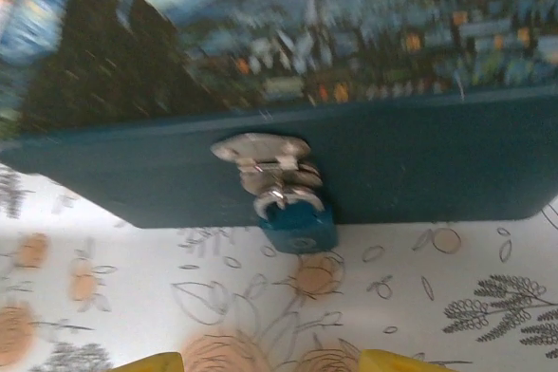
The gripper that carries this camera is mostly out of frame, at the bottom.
Q: Fingertips: closer than 0.8 in to the small teal padlock?
1) No
2) Yes
A: 1
